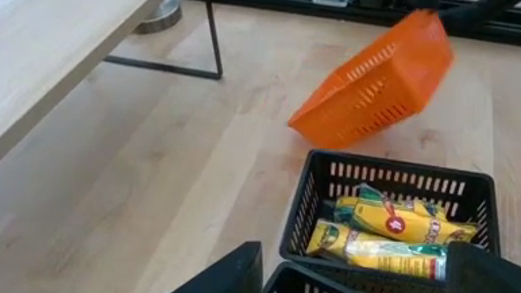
What forward advance puts the fingertips level with the black basket at <460, 189>?
250 millimetres

By how much, and which way, is the orange basket at <379, 88> off to the side of the gripper?
right by 44 millimetres

Test item: indicate whether the black basket at <460, 189> is located left or right of the gripper.
right

How far must the jaws travel forward to reach the level of the orange basket at <379, 88>?
268 millimetres

